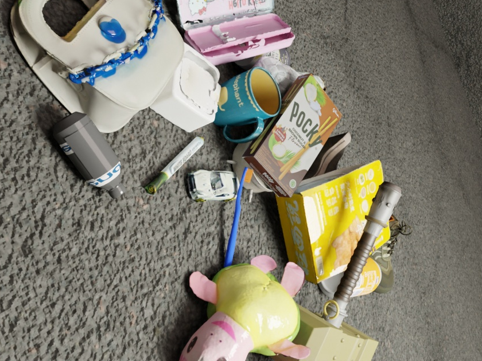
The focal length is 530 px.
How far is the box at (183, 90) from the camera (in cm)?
78.8
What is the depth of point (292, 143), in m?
0.86
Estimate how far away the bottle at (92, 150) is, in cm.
62.2
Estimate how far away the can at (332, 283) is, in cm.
103.1
